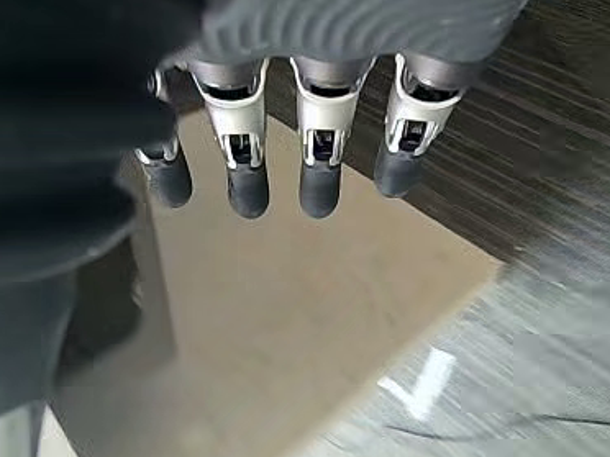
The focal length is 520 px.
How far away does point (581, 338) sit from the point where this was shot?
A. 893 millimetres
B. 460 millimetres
A
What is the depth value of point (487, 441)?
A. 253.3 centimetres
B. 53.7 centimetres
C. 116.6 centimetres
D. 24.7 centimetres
C
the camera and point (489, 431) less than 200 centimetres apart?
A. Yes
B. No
A
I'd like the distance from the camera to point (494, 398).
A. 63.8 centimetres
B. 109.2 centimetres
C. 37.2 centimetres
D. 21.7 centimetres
B
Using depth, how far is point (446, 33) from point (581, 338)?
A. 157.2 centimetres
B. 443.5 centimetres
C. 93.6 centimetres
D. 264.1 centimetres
C
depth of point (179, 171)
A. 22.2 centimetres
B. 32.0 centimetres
A
